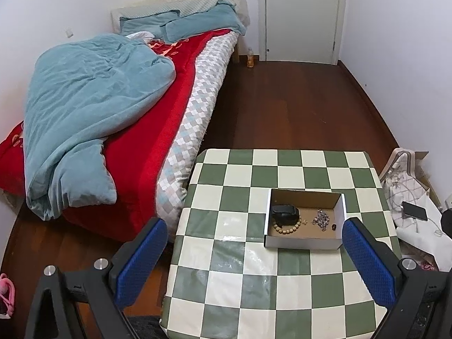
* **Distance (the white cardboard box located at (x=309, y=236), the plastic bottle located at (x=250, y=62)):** 207 cm
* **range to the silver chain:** 49 cm
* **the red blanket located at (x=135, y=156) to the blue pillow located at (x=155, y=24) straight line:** 187 cm
